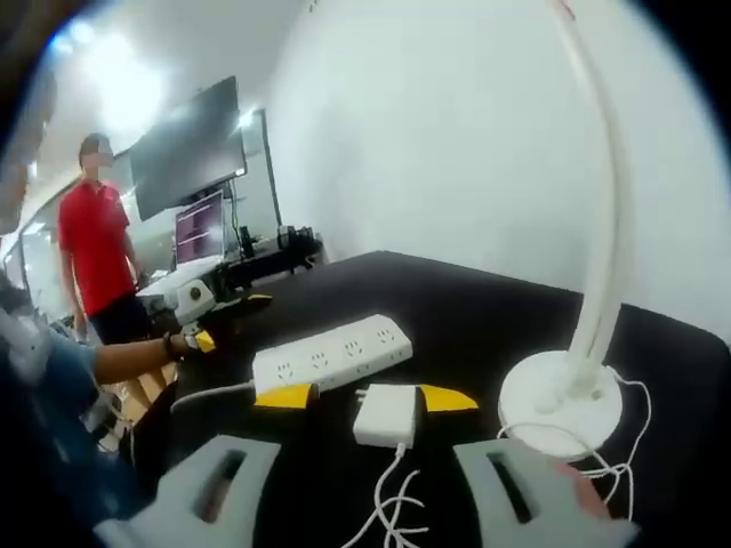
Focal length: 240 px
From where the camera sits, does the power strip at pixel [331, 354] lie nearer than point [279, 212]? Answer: Yes.
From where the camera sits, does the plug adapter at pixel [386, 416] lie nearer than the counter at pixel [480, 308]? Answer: Yes.
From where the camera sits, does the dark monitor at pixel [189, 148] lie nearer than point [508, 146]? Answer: No.
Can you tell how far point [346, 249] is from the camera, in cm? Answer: 127.6cm.
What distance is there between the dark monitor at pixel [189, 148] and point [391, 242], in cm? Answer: 82.9cm.
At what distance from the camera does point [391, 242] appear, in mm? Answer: 912mm.
